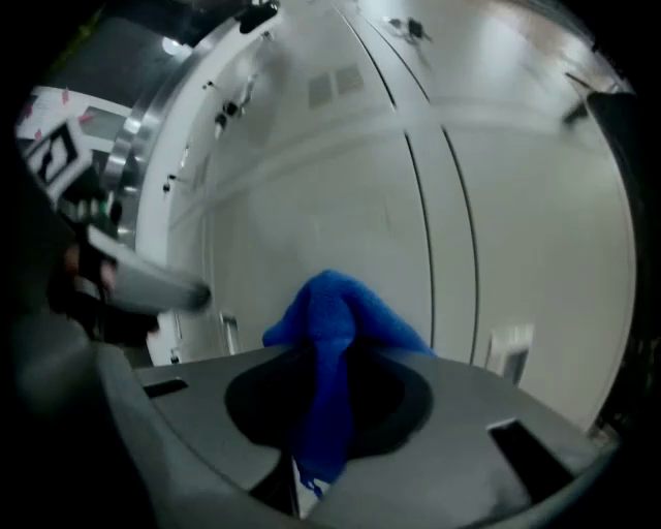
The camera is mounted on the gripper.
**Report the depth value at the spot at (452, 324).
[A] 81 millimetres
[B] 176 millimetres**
A

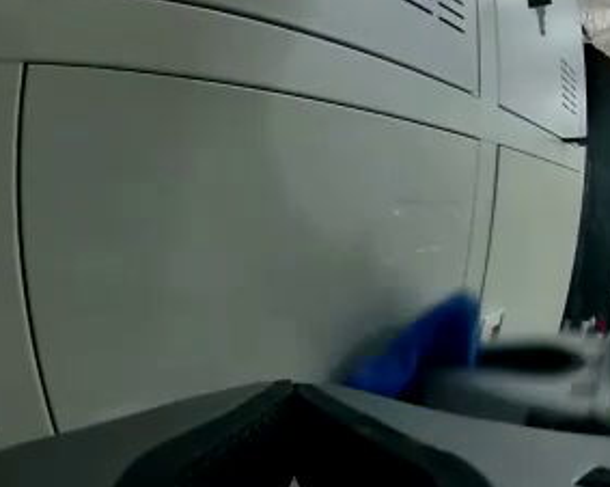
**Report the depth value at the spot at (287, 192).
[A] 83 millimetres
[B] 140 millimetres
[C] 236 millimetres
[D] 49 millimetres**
B

